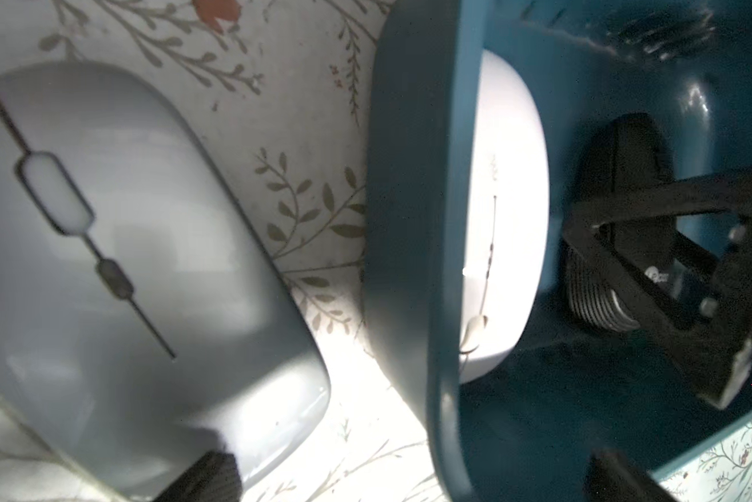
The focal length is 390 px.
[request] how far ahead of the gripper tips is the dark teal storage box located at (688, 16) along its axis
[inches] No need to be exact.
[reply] 5 in
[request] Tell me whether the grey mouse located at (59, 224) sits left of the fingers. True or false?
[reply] True
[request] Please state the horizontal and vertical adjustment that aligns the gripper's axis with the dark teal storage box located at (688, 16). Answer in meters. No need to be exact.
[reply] 0.11 m right and 0.10 m up
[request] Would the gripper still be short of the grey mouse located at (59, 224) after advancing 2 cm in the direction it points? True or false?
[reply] False
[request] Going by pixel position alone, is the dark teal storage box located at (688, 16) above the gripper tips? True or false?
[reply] True
